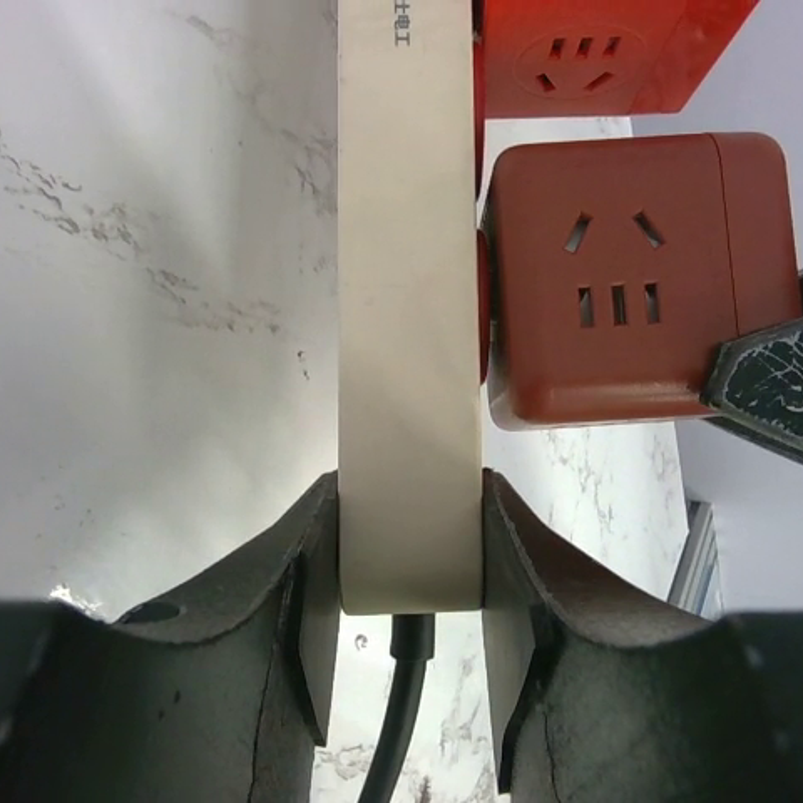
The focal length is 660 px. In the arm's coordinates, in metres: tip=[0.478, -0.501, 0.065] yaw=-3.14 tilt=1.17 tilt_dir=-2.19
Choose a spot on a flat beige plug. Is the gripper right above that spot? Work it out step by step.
Flat beige plug: pixel (407, 285)
Going straight down, the gripper lands at: (264, 469)
Error right in the image ~ -0.016 m (measured in the arm's xy plane; from this camera angle, the point appears right of the landing spot)
Error up in the image ~ 0.042 m
Image right, in the arm's axes = (cos(yaw), sin(yaw)) = (cos(-3.14), sin(-3.14)) = (-1.000, -0.002)
Image up, in the arm's axes = (-sin(yaw), cos(yaw)) = (0.002, -1.000)
Move = error right * image right + error up * image up = -0.016 * (-1.000, -0.002) + 0.042 * (0.002, -1.000) = (0.016, -0.042) m
Target = tip + move = (0.478, -0.501) + (0.016, -0.042) = (0.494, -0.543) m
Length of the move = sqrt(0.016**2 + (-0.042)**2) = 0.045 m
Lined up (within 0.02 m)? 0.045 >= 0.02, so no
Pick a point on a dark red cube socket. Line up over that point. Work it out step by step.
Dark red cube socket: pixel (633, 276)
Going straight down, the gripper lands at: (264, 469)
Error right in the image ~ 0.008 m
Error up in the image ~ 0.043 m
Image right, in the arm's axes = (cos(yaw), sin(yaw)) = (cos(-3.14), sin(-3.14)) = (-1.000, -0.002)
Image up, in the arm's axes = (-sin(yaw), cos(yaw)) = (0.002, -1.000)
Move = error right * image right + error up * image up = 0.008 * (-1.000, -0.002) + 0.043 * (0.002, -1.000) = (-0.008, -0.043) m
Target = tip + move = (0.478, -0.501) + (-0.008, -0.043) = (0.470, -0.544) m
Length of the move = sqrt((-0.008)**2 + (-0.043)**2) = 0.044 m
Lined up already (within 0.02 m)? 0.044 >= 0.02, so no
